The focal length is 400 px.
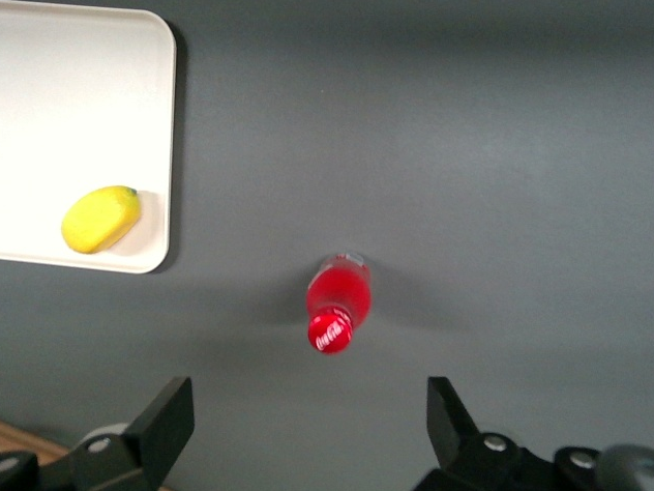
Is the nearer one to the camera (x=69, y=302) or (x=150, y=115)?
(x=150, y=115)

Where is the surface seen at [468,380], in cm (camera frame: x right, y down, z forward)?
(15.4, 14.7, 43.0)

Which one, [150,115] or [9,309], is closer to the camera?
[150,115]

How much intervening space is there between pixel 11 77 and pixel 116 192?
18.3cm

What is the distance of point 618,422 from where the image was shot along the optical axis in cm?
42.3

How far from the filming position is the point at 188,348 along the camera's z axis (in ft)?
1.47

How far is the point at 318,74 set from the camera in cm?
40.3

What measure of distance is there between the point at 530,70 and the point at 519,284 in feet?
0.70

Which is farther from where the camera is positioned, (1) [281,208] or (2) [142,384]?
(2) [142,384]

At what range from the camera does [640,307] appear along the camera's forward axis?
0.41 metres

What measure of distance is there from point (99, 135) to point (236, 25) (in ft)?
0.61

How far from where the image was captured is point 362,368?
43.6 centimetres

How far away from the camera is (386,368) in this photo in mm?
434

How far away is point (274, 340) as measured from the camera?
17.31 inches

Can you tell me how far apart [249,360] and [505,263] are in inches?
11.62

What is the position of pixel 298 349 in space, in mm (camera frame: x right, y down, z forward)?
(-31, 115, 439)

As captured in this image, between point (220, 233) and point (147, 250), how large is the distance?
3.32 inches

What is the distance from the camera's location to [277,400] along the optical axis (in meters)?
0.45

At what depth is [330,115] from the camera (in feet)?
1.33

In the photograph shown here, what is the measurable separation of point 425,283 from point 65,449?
0.47 metres

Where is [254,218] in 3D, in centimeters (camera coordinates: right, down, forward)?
(-7.7, -2.9, 42.5)
